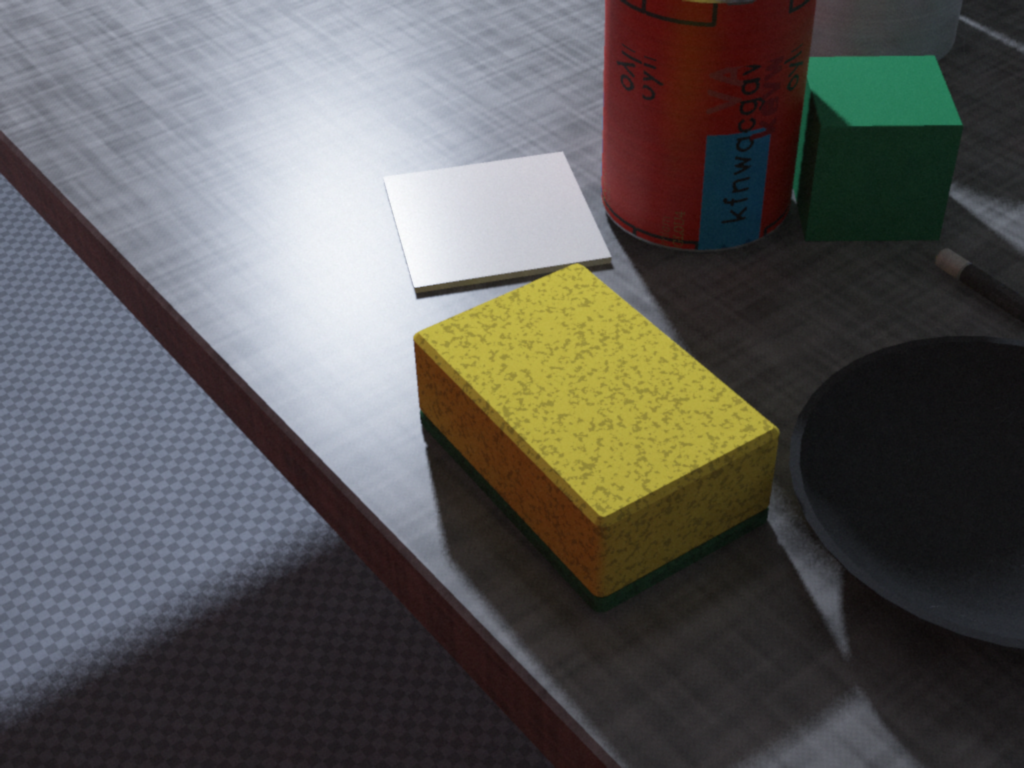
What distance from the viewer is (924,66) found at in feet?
1.80

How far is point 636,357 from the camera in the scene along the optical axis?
1.455 ft

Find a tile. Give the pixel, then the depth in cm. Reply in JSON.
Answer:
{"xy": [493, 221], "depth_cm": 56.2}

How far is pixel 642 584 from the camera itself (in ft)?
1.38

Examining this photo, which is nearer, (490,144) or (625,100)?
(625,100)

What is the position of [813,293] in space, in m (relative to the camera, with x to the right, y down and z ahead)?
(0.110, -0.033, 0.528)

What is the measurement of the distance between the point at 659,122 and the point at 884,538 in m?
0.17

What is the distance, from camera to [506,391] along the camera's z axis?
433 mm

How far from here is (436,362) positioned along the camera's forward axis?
1.466 feet

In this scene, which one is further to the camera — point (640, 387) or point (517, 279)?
point (517, 279)

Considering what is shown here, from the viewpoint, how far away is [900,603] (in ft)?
1.27

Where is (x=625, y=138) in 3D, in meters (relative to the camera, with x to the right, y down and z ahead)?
(0.041, -0.089, 0.527)

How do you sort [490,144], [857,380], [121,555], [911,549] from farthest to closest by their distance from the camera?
[121,555] > [490,144] > [857,380] > [911,549]

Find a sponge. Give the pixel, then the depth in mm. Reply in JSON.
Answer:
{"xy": [594, 433], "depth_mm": 419}

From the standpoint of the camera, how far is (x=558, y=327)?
0.46 m

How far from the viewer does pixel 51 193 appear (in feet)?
1.95

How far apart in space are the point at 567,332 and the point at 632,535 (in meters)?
0.08

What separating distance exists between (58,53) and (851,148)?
37.4 cm

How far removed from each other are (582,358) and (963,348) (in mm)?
126
